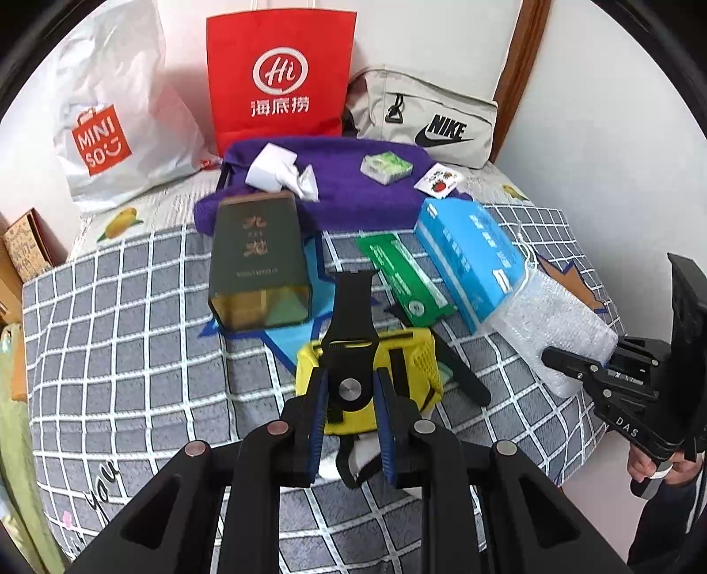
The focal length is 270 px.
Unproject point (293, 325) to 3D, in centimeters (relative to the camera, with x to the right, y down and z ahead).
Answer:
(-5.0, 1.6, 24.0)

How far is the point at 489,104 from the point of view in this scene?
0.422 metres

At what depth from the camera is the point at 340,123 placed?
0.404m

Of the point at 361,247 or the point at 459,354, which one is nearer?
the point at 459,354

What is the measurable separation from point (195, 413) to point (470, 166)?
639 mm

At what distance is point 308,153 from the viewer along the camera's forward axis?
1.306ft

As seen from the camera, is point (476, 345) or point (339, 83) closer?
point (476, 345)

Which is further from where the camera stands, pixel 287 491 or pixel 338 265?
pixel 338 265

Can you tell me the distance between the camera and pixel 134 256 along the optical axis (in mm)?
237

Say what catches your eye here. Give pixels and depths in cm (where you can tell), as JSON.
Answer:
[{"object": "beige Nike bag", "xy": [428, 118], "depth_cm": 40.1}, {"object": "yellow mesh pouch", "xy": [415, 353]}, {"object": "purple towel", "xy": [348, 189], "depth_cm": 36.0}, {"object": "red paper bag", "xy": [278, 71]}, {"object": "metal button", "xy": [350, 389], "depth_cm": 11.3}, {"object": "white MINISO bag", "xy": [105, 128]}]

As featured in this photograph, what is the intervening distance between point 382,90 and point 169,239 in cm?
43.2

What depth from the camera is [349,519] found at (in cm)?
15.2

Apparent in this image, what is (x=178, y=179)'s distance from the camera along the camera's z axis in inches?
13.60

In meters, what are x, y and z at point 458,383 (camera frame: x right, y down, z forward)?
(0.099, 0.068, 0.224)

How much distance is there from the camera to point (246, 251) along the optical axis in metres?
0.200

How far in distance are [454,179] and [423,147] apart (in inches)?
5.50

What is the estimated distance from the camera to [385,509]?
0.162m

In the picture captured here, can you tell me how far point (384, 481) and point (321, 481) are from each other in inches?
1.91
